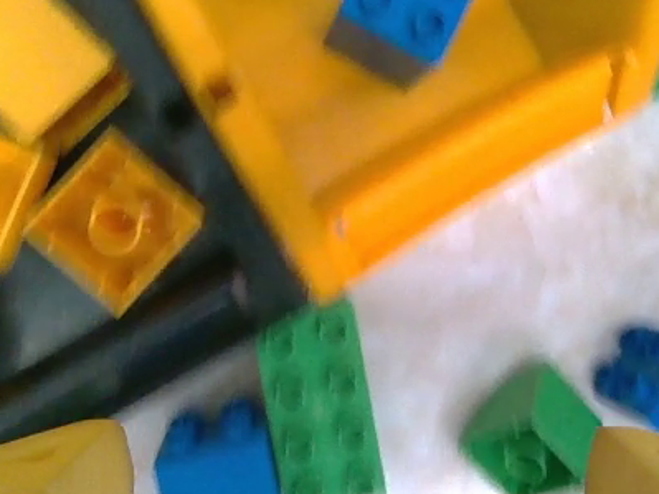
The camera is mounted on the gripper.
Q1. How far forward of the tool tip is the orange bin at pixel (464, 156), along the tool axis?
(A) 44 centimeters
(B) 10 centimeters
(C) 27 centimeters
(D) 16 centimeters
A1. (B) 10 centimeters

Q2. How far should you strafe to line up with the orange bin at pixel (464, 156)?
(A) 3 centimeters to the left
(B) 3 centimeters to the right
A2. (B) 3 centimeters to the right

